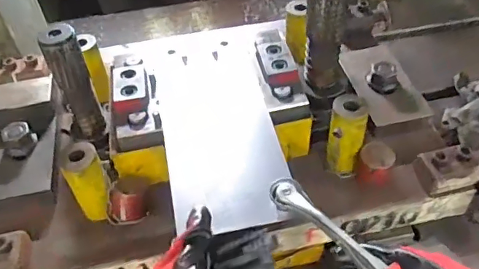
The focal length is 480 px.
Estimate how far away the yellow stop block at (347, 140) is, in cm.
55.5
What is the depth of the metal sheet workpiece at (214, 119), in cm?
54.6
